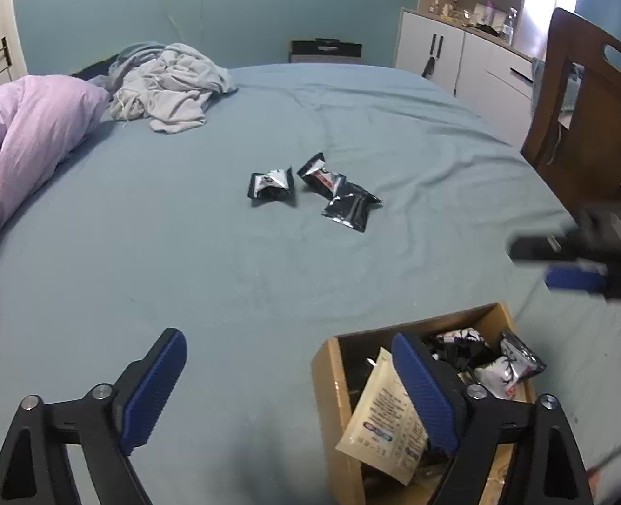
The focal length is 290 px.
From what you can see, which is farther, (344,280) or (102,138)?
(102,138)

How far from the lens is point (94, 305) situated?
25.3cm

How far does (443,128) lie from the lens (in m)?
0.556

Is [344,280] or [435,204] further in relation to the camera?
[435,204]

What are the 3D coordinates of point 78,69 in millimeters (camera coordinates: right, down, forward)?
(-1327, -1083, 994)

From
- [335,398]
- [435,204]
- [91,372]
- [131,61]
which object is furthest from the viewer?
[131,61]

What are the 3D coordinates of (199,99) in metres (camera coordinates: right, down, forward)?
(-0.227, -0.321, 0.508)

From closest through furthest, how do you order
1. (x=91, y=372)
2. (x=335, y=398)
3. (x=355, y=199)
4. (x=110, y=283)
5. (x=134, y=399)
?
(x=134, y=399)
(x=335, y=398)
(x=91, y=372)
(x=110, y=283)
(x=355, y=199)

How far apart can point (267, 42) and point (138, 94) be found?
46.77 inches

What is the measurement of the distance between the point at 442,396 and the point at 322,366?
0.445 feet

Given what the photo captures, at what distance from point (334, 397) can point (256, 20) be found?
1.741m

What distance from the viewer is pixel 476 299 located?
304 mm

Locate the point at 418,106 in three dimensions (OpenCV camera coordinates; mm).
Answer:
(278, -363, 620)

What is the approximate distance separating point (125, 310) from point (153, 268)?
2.34 inches

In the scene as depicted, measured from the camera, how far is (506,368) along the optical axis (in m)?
0.173

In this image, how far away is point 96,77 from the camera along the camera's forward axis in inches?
23.01

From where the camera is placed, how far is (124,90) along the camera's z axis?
500mm

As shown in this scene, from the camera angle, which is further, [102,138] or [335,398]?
[102,138]

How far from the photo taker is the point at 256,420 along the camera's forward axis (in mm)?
211

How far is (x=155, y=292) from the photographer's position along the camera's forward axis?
0.273 meters

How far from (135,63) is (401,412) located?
86.1 cm

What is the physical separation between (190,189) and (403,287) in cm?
30.9

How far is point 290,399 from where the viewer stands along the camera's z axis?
226mm
